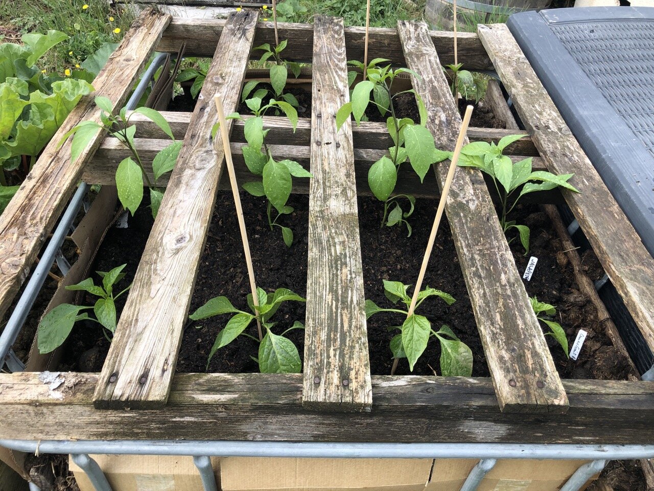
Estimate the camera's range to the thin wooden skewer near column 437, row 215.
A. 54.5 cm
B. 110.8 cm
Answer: B
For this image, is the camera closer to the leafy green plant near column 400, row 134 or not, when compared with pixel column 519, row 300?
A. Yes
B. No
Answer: B
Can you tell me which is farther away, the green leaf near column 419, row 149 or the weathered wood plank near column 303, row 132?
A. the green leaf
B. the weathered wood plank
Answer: B
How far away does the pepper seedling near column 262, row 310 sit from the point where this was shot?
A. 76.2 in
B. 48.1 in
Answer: B
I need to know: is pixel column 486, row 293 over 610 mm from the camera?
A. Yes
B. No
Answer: A
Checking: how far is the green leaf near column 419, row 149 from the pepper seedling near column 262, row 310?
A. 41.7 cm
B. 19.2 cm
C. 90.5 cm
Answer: A
